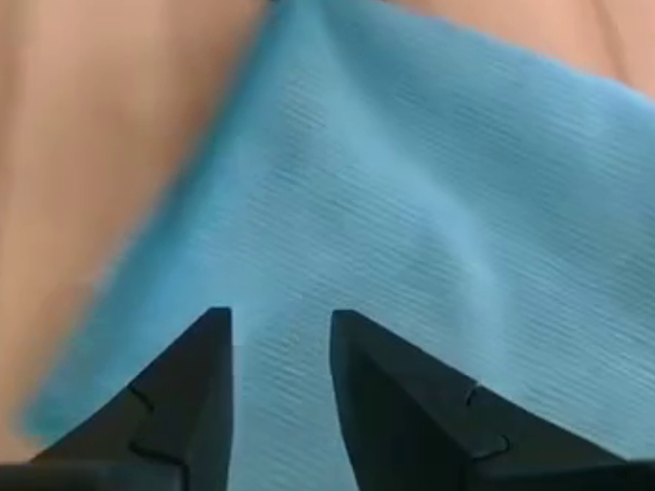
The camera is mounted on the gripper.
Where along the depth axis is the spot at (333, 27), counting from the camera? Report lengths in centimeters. 18.2 centimeters
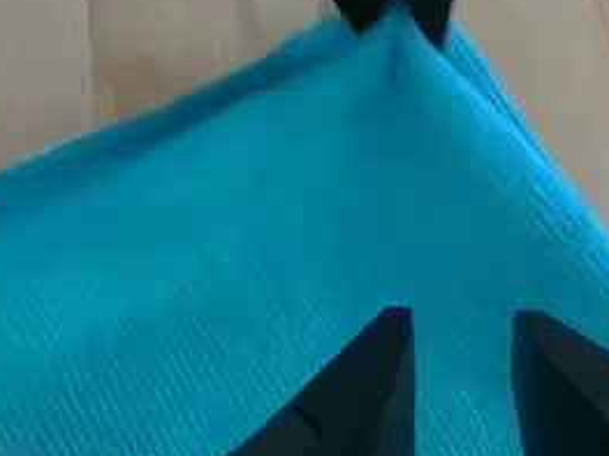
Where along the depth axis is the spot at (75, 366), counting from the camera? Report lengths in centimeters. 16.5 centimeters
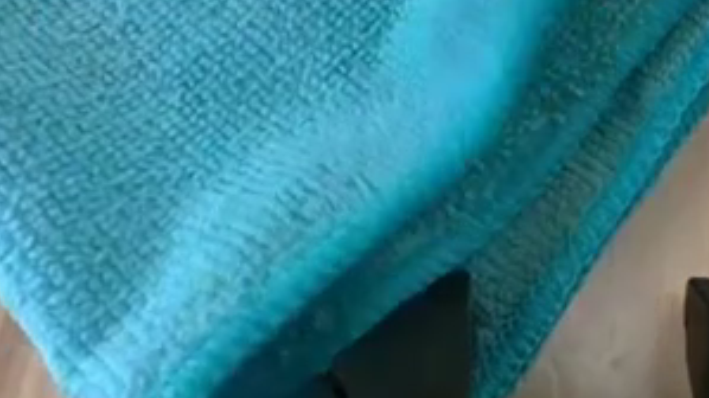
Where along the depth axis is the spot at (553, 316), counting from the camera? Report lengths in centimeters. 10.2 centimeters
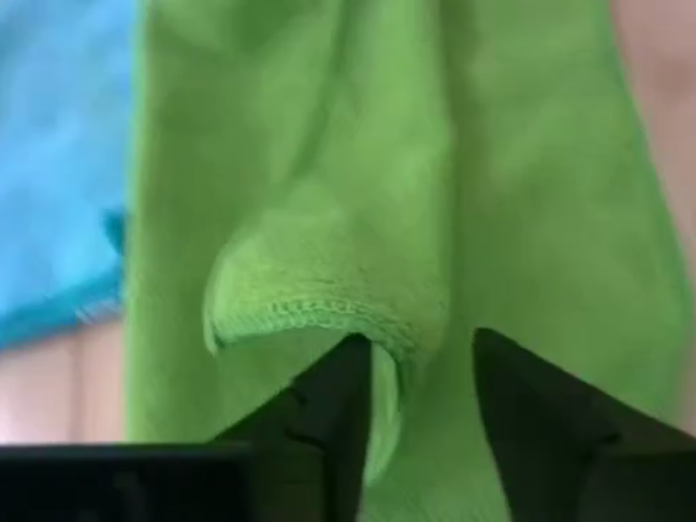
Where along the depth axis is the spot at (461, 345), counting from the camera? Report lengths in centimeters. 15.3 centimeters
